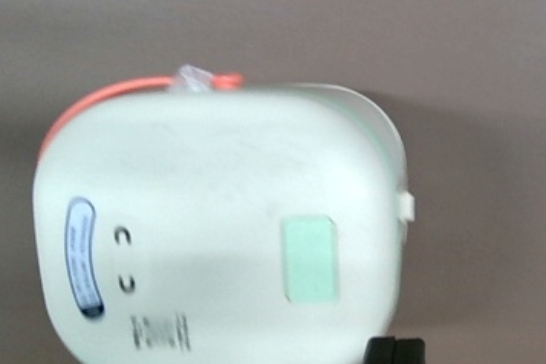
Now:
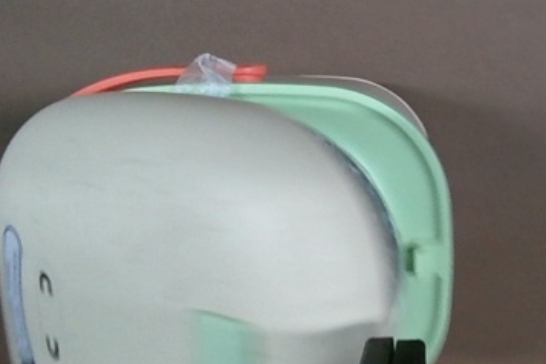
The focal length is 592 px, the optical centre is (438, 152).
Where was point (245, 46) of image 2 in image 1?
[242, 59]
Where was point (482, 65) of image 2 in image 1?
[453, 72]
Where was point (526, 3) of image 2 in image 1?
[492, 16]
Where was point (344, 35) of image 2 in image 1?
[329, 48]
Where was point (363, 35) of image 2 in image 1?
[345, 47]
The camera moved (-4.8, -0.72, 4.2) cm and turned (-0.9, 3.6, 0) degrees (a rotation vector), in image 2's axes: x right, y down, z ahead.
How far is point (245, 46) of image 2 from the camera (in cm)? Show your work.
Match in image 1: (242, 59)
Lens distortion: small
Corrected for the turn = (242, 59) rotated by (0.9, -3.6, 0) degrees = (199, 47)
Shift in x = 199 - 245 = -46 px
Pixels from centre = 199 - 438 = -239 px
Depth = (focal length × move right - pixels from centre × move ahead) / shift = (592 × (-4.8) - (-239) × 4.2) / (-46) = (-2841.6 - (-1003.8)) / (-46) = -1837.8 / (-46) = 40.0 cm
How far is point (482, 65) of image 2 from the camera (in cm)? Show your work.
Match in image 1: (453, 72)
Lens distortion: small
Corrected for the turn = (453, 72) rotated by (0.9, -3.6, 0) degrees = (416, 62)
Shift in x = 416 - 482 = -66 px
Pixels from centre = 416 - 438 = -22 px
Depth = (focal length × move right - pixels from centre × move ahead) / shift = (592 × (-4.8) - (-22) × 4.2) / (-66) = (-2841.6 - (-92.4)) / (-66) = -2749.2 / (-66) = 41.7 cm
